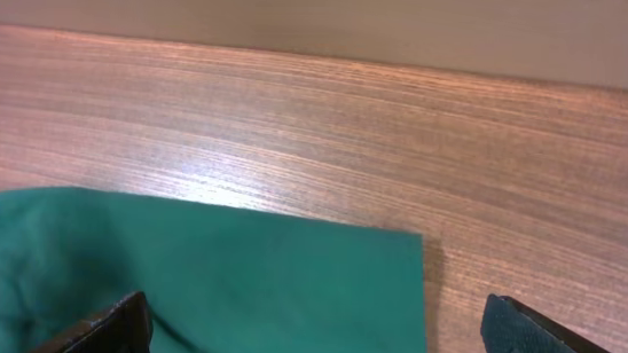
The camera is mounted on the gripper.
Right or left: which way to slide the gripper toward the green cloth at (284,295)? Answer in a sentence.
For alignment with the green cloth at (284,295), the direction of travel is left.
Approach-axis distance from fingertips to the green cloth at (284,295), please. Answer in a sentence.
Only counting the approach direction, the green cloth at (284,295) is forward of the fingertip plane by 14.6 centimeters.
